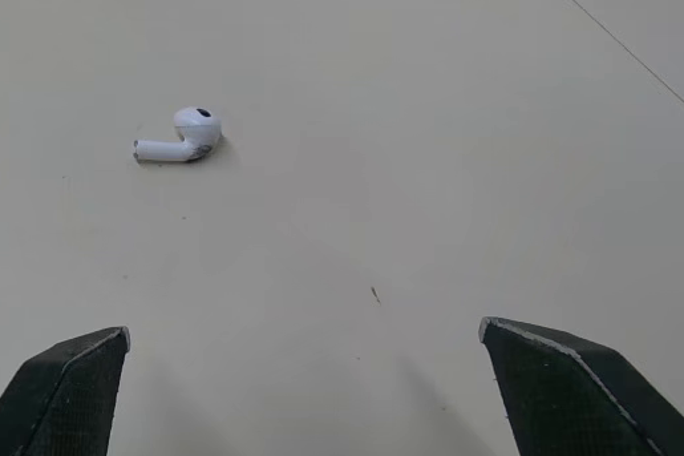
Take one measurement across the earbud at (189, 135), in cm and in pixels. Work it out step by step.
Real size ≈ 2.7 cm
Edge pixels: (149, 162), (216, 117)
Apparent size = √((216 - 149)² + (162 - 117)²) = 81 px
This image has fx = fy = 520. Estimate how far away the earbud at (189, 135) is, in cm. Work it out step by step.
Depth = focal length × real size / apparent size = 520 × 2.7 / 81 = 17.3 cm
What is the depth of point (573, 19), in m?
0.23
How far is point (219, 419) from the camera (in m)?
0.13
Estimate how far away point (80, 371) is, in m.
0.08
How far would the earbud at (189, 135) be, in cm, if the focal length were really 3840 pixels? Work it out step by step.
Depth = focal length × real size / apparent size = 3840 × 2.7 / 81 = 128.0 cm
